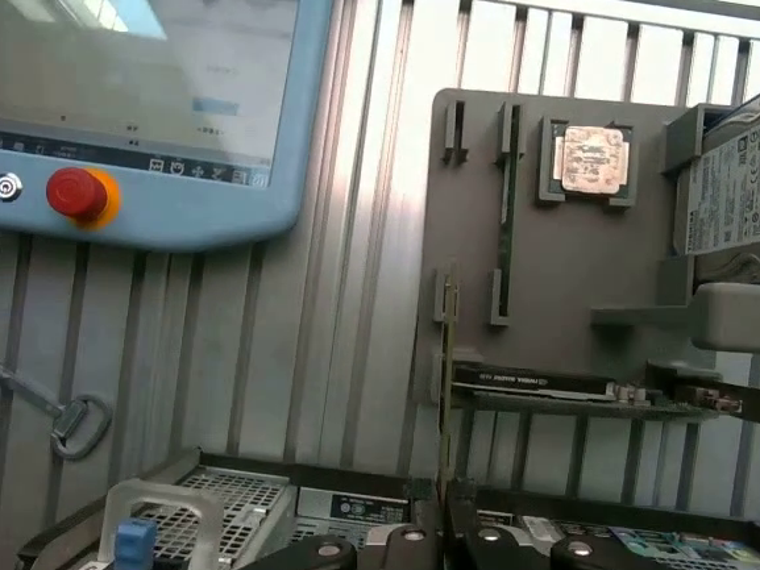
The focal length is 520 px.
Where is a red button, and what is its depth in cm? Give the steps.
Pixel: (75, 194)
Edges: (65, 216), (87, 172)
Size in the image = sqrt((87 - 65)^2 + (216 - 172)^2) = 49 px
True size ≈ 2.8 cm
Depth = focal length * true size / size in the image = 520 * 2.8 / 49 = 29.7 cm
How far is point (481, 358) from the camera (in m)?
0.320
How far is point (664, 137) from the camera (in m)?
0.353
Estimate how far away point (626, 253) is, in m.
0.353
